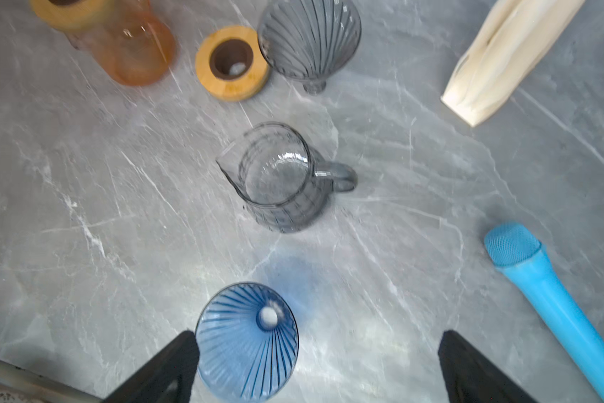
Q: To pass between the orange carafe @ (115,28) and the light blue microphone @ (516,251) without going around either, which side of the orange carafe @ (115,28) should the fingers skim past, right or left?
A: right
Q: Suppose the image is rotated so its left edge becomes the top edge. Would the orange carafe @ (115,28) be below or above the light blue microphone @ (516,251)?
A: above
